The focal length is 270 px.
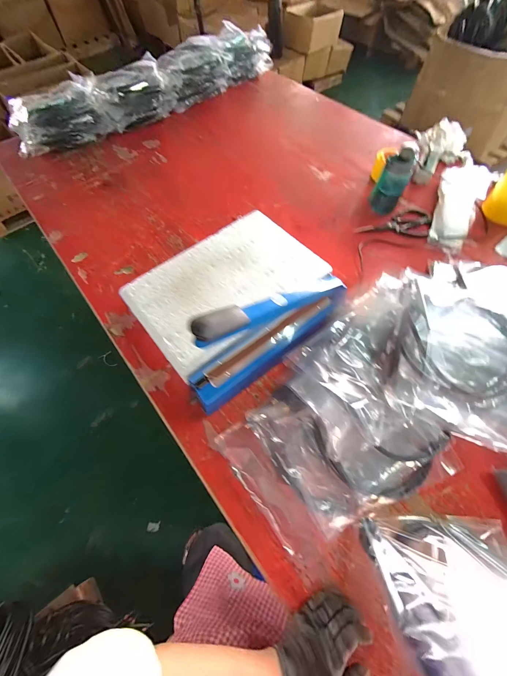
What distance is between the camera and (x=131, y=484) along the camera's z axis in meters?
1.20

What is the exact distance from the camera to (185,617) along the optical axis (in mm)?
509

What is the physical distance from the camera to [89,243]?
77.1 centimetres

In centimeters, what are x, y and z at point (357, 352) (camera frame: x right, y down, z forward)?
(20.4, 2.8, 53.7)

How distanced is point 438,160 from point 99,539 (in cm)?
182.8

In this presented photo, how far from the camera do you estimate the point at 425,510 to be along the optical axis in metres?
0.47

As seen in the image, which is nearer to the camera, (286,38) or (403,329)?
(403,329)

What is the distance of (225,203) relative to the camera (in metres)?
0.83

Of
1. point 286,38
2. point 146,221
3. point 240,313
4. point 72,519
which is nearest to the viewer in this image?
point 240,313

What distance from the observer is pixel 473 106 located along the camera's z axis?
1.69 meters

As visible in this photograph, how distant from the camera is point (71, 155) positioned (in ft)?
3.14

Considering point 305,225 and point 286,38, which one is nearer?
point 305,225

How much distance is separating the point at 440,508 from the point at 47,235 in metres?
1.11

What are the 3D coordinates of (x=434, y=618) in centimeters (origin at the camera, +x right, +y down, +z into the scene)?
(22.9, 35.5, 34.8)

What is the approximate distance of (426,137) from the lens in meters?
0.93

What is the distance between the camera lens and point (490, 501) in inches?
18.82

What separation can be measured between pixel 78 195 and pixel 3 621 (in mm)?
1288

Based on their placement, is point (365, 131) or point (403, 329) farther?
point (365, 131)

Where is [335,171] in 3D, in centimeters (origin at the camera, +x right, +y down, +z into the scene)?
(27.2, -55.1, 90.7)

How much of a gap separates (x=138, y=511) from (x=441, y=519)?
115.1 centimetres

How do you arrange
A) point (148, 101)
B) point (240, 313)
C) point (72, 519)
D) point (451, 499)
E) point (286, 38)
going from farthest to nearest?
point (286, 38)
point (72, 519)
point (148, 101)
point (451, 499)
point (240, 313)

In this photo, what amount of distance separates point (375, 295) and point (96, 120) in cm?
106.3

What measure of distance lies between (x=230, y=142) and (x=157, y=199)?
0.37 metres
